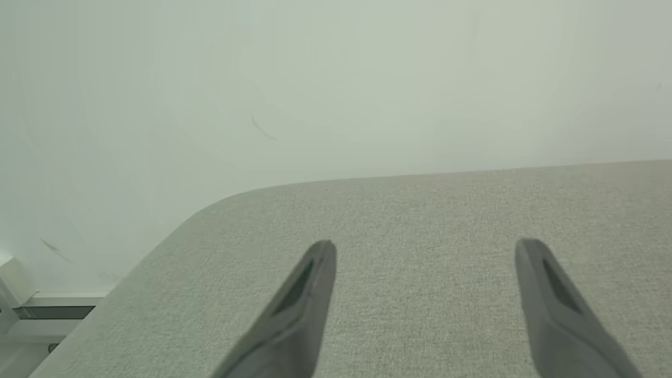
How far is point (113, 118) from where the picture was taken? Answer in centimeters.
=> 77.9 cm from the camera.
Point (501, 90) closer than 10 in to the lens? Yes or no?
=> No
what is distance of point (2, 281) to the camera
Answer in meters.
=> Roughly 0.926 m from the viewpoint.
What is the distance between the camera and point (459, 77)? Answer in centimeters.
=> 61.0 cm.
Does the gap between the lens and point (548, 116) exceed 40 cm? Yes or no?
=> Yes
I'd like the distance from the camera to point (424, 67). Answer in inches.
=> Somewhere near 24.3 in.
